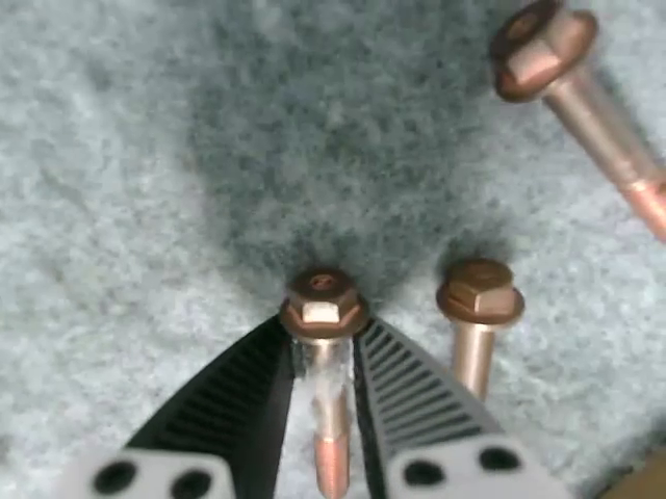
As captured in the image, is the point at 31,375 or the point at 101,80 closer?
the point at 101,80

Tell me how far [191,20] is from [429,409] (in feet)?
0.290

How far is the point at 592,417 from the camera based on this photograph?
0.156m

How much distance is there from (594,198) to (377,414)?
8.1 centimetres

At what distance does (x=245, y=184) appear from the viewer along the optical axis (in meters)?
0.110

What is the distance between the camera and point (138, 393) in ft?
0.433

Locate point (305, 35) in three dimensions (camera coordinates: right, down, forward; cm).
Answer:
(-0.6, -4.5, 9.8)

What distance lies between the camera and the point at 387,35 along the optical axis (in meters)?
0.101

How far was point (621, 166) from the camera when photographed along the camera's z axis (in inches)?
4.29

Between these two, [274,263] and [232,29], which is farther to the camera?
[274,263]

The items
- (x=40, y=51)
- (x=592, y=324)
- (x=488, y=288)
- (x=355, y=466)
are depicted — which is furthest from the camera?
(x=355, y=466)

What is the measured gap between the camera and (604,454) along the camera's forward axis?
0.164 metres

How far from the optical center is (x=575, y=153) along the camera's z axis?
0.116m

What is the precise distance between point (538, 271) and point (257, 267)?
0.077 meters

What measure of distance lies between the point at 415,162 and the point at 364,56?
27mm

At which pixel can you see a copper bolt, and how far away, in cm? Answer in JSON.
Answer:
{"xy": [322, 304], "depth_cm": 10.3}

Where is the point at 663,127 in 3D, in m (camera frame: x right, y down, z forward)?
(0.081, -0.030, 0.115)

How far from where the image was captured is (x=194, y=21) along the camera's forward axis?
9.4 centimetres
